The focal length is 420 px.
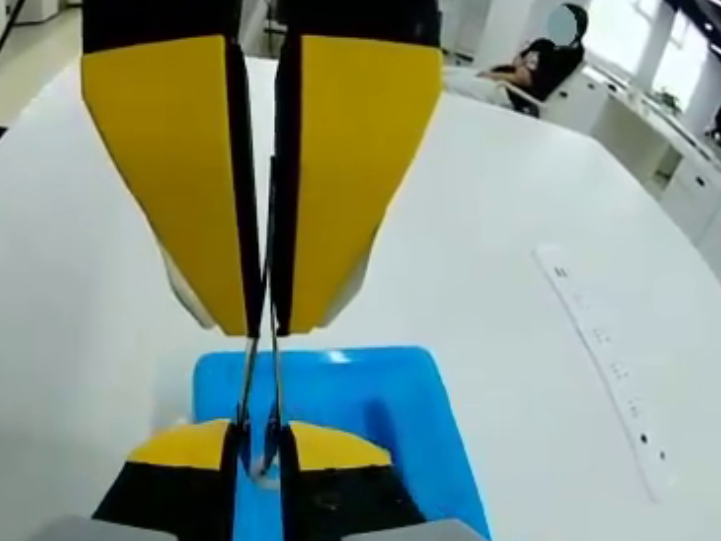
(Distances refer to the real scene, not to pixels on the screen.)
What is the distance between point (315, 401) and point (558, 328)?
0.807ft

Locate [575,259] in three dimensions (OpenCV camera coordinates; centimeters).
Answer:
(26.1, -0.7, 45.5)

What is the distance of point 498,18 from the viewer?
11.933 feet

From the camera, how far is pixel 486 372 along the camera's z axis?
296mm

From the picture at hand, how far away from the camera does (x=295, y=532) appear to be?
0.068 meters

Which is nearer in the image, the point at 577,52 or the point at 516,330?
the point at 516,330

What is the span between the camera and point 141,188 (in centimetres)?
5.2

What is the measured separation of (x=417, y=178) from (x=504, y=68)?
2.015 meters

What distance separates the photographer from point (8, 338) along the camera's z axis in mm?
185

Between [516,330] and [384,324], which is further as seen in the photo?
[516,330]

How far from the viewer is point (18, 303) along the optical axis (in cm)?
20.4

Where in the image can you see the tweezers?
(273, 370)

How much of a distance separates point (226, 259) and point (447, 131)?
1.987 feet

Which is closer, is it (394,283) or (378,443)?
(378,443)

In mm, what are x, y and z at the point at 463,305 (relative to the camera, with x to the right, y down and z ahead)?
(86, 29, 340)

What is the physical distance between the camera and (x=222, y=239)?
0.059 m

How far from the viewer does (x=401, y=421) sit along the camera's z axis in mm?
228
